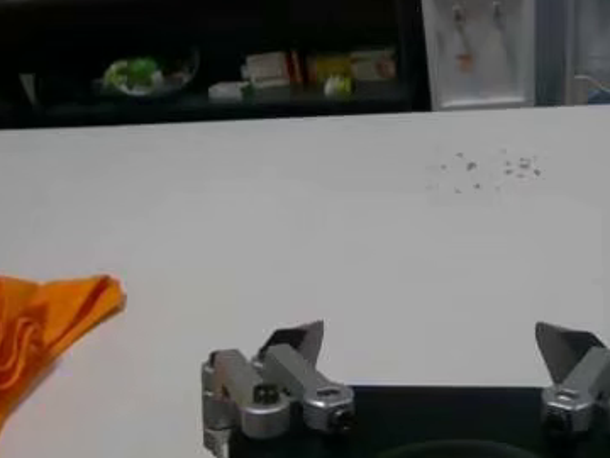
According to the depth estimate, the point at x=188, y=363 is 43 cm from the camera.
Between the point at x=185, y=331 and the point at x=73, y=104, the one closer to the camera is the point at x=185, y=331.
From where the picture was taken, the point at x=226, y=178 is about 67 cm away.
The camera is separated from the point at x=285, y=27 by 195 cm.
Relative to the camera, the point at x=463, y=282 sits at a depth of 43 cm.
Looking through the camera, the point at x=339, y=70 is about 186 cm away.
